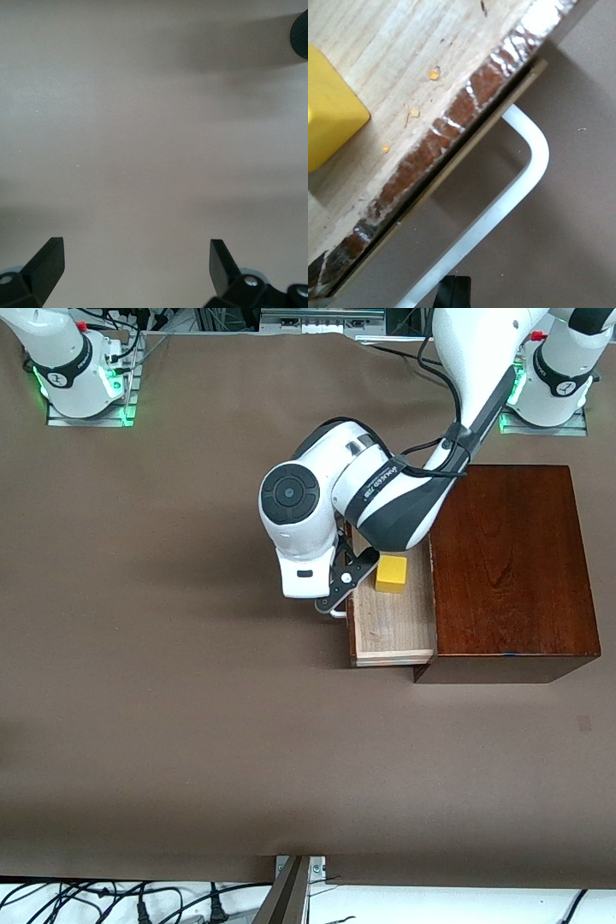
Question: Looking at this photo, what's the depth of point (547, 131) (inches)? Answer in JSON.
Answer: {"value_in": 10.8}

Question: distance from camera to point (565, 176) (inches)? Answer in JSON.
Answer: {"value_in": 10.7}

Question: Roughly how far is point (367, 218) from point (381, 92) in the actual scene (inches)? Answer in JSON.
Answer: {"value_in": 3.2}

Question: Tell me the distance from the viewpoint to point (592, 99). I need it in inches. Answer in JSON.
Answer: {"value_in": 10.3}

